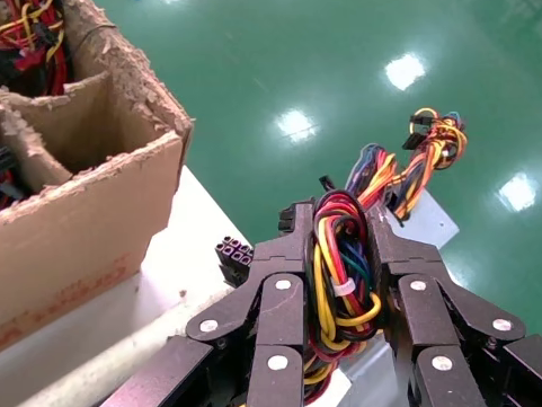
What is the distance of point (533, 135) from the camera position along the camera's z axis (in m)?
2.315

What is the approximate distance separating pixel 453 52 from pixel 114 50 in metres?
2.350

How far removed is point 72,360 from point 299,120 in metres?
1.392

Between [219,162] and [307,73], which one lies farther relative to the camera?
[307,73]

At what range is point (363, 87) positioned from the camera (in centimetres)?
202.2

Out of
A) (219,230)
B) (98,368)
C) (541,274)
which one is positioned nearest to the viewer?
(98,368)

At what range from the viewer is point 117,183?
0.367 meters

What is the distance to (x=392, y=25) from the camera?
232.5 cm

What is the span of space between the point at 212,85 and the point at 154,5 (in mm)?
379

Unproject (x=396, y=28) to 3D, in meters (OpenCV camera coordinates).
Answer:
(0.598, -0.831, 2.322)

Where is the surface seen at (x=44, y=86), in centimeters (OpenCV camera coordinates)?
(-19.9, -10.3, 45.1)

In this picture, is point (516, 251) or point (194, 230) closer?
point (194, 230)

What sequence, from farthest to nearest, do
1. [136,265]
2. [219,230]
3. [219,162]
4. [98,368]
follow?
[219,162] → [219,230] → [136,265] → [98,368]

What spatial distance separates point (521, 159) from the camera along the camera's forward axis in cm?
218.4

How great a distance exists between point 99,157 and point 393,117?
66.08 inches

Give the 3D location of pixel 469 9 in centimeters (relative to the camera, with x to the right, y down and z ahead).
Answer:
(111.0, -108.3, 269.1)

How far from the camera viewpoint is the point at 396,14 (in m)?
2.387

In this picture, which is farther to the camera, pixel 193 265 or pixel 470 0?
pixel 470 0

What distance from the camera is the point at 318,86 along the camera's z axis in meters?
1.926

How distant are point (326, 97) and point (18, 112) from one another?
1626mm

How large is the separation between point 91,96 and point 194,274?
274 mm

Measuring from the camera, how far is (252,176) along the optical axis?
160.0cm

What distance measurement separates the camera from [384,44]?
7.296 feet
